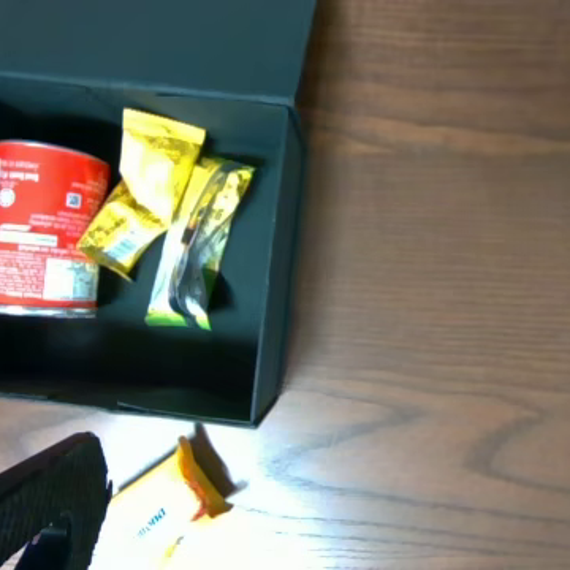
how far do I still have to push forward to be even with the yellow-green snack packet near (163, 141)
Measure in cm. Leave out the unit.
25.6
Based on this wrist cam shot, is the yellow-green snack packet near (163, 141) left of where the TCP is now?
Yes
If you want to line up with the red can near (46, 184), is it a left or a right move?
left
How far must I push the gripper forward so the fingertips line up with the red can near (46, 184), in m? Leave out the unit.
0.221
